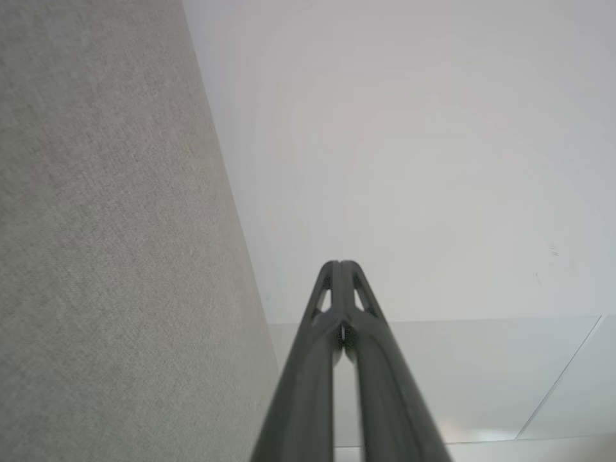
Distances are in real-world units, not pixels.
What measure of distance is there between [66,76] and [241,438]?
0.387 meters

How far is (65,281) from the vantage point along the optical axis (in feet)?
0.546

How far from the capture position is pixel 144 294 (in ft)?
0.720

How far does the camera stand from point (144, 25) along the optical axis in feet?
0.764

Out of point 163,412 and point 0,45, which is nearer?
point 0,45

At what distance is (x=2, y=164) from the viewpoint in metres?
0.138

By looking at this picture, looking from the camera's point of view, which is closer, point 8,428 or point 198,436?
point 8,428

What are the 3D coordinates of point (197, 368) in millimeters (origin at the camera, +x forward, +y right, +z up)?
(280, -93, -117)

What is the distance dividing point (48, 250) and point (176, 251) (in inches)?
3.88

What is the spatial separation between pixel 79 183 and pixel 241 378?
11.36 inches

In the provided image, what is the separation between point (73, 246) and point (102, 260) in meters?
0.020

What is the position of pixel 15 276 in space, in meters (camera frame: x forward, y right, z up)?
(0.144, -0.126, -0.019)

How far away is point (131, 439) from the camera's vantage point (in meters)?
0.208

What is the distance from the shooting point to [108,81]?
0.195 metres

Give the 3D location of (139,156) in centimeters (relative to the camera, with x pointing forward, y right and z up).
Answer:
(21.9, -11.2, 5.0)

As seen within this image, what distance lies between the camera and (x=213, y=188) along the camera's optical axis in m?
0.324

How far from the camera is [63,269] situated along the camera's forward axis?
0.165 m

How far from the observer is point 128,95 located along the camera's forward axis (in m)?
0.211

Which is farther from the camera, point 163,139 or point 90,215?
point 163,139

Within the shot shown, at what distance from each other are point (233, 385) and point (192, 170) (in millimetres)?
236

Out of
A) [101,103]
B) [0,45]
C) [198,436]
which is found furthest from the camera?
[198,436]

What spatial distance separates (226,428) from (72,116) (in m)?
0.316

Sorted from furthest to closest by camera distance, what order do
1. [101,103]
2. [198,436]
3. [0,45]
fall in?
[198,436] > [101,103] > [0,45]
